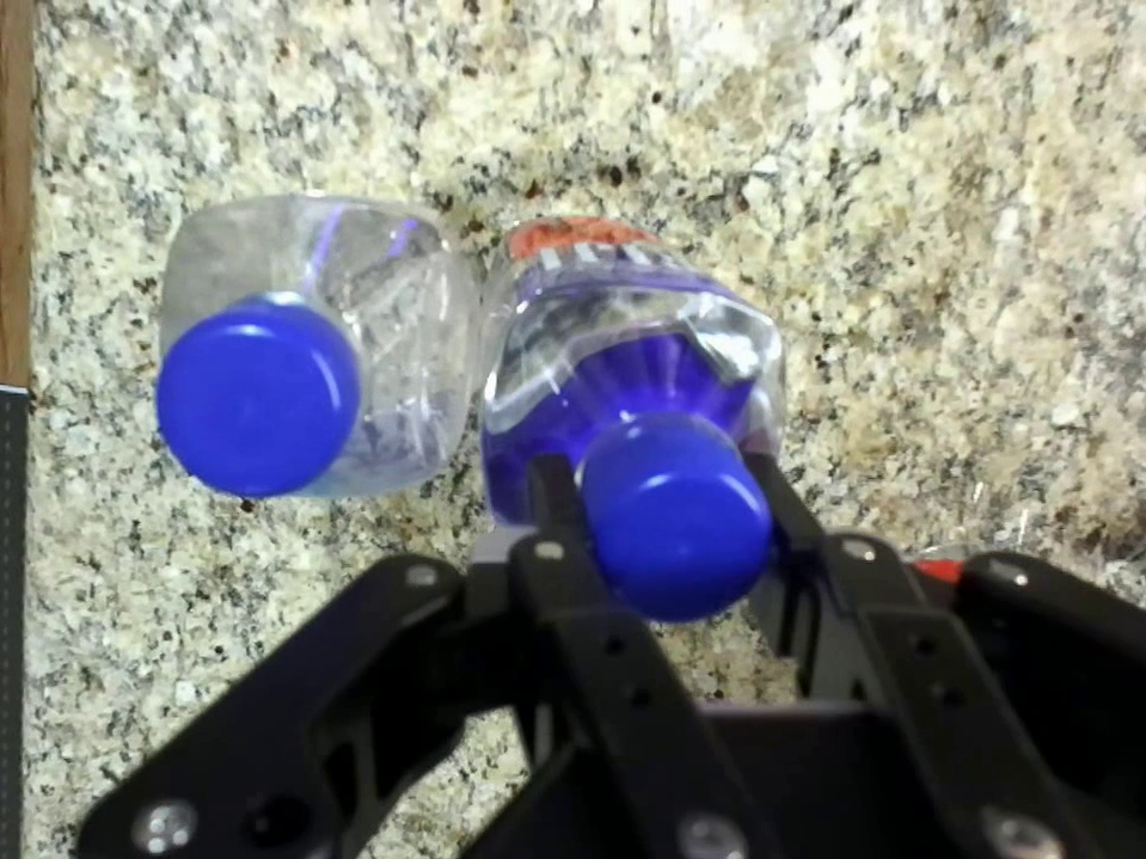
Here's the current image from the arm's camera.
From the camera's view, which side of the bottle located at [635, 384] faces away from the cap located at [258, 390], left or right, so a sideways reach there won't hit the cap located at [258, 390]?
Right
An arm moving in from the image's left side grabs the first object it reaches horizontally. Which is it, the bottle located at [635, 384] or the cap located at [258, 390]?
The cap
